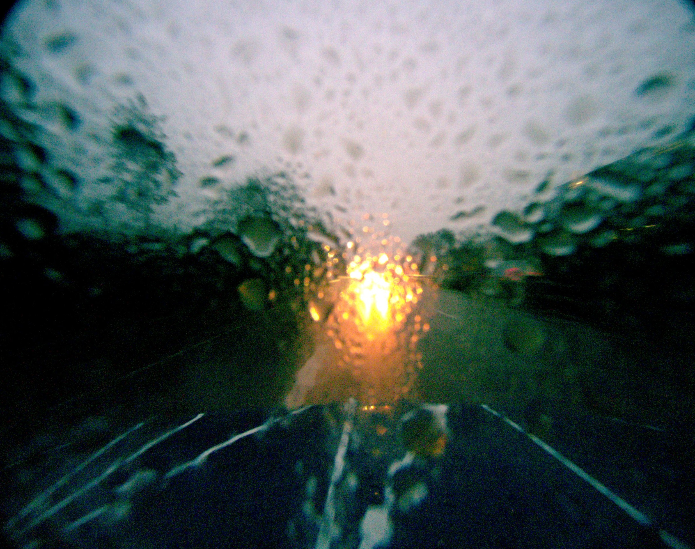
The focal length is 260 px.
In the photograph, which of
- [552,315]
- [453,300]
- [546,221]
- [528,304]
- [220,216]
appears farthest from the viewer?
[546,221]

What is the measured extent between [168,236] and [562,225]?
45406 mm

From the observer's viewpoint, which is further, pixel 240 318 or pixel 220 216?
pixel 220 216

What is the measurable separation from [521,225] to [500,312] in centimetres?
4108

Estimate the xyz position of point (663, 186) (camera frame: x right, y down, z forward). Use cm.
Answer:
(2890, -801, 2258)

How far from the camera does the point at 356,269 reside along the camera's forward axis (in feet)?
12.6

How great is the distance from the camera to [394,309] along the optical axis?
11.2 m

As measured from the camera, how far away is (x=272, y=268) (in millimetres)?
39215

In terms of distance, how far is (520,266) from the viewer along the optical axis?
22.7 metres

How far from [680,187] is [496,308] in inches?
1069

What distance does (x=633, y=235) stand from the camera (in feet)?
91.7

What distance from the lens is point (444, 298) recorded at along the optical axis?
14816 millimetres

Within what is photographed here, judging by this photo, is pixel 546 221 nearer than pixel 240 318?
No

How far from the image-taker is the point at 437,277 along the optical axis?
2650 cm

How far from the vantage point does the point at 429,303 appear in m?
12.7

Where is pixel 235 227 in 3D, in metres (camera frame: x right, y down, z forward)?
(-15.66, -6.48, 36.22)

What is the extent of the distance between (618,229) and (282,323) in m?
33.8

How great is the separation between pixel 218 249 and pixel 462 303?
16348 millimetres

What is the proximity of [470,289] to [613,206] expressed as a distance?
866 inches

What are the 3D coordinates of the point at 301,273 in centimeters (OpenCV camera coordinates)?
(-804, -6, 4484)

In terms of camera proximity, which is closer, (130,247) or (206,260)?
(130,247)

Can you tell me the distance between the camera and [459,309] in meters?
10.6

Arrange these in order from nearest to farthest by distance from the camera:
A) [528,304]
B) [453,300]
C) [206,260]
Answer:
1. [528,304]
2. [453,300]
3. [206,260]
